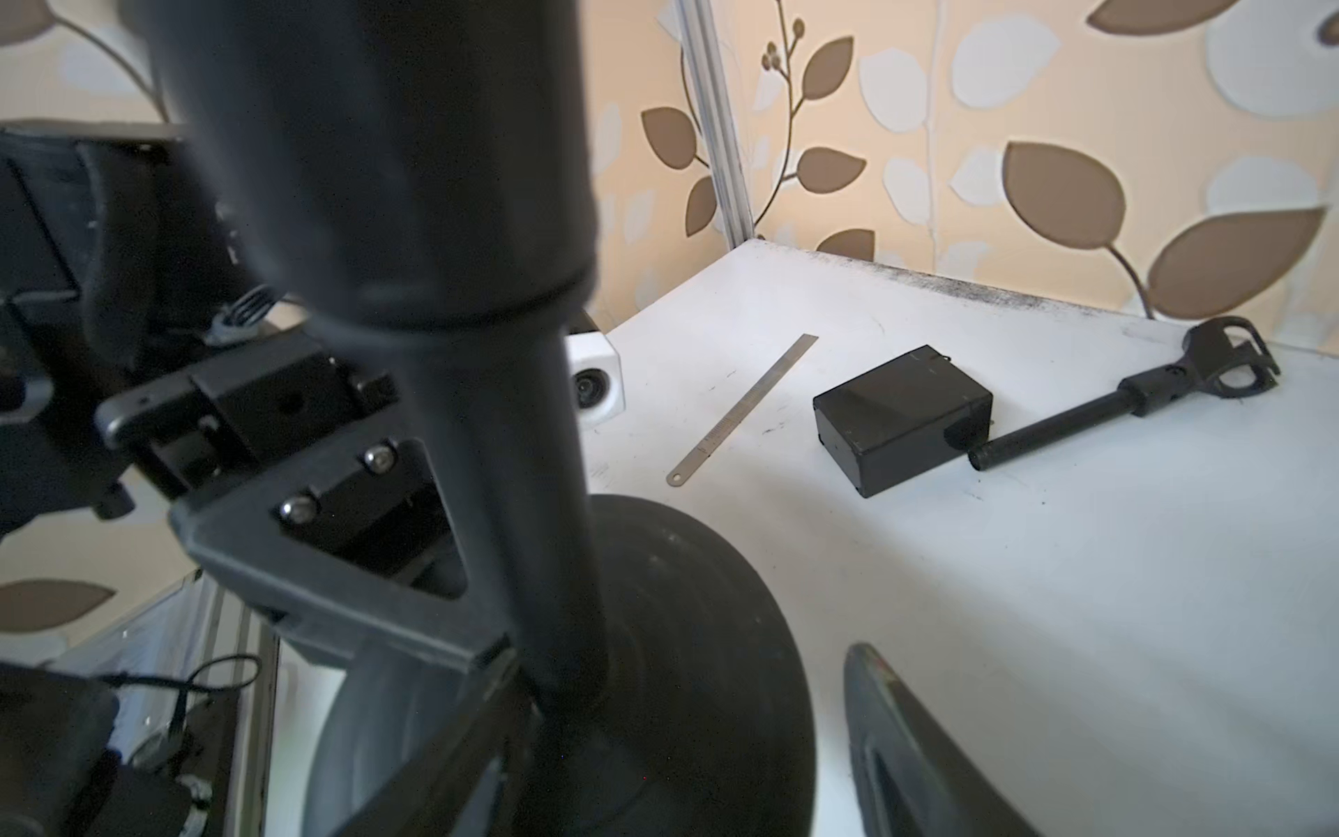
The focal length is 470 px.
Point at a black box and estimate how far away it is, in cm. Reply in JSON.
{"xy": [904, 416], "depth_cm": 32.9}
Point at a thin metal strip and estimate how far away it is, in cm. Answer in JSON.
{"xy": [676, 478], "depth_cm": 41.3}
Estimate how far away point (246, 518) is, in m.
0.121
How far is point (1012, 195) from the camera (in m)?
0.428
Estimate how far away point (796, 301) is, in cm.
56.0
